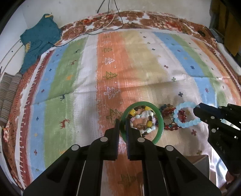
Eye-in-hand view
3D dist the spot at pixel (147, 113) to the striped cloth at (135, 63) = 7 in
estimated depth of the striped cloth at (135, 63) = 12 in
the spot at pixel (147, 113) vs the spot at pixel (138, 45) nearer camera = the spot at pixel (147, 113)
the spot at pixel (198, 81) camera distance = 10 in
